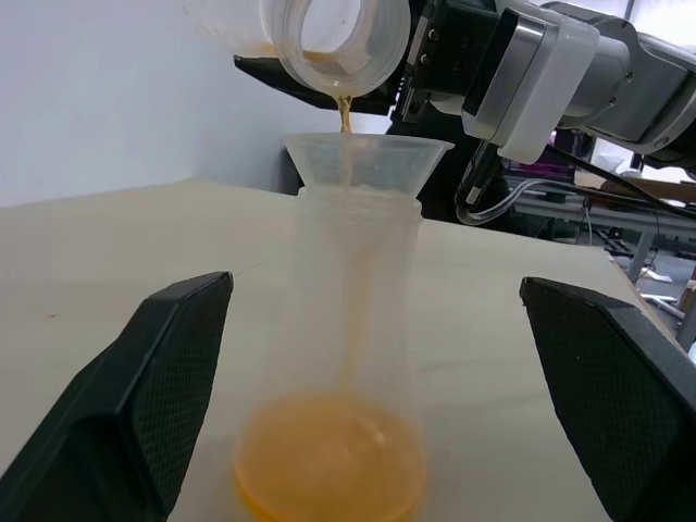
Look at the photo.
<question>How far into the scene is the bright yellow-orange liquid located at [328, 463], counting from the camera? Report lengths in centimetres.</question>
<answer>approximately 20.5 centimetres</answer>
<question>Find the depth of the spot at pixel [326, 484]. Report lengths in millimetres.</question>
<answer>approximately 194 millimetres</answer>
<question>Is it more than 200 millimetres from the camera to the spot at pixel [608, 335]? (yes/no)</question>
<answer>no</answer>
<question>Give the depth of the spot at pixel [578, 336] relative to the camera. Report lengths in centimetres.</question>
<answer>approximately 7.8 centimetres</answer>
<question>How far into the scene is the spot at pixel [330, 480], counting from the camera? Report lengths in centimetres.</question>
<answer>approximately 19.7 centimetres</answer>
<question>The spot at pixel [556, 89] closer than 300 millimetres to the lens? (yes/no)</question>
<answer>yes</answer>
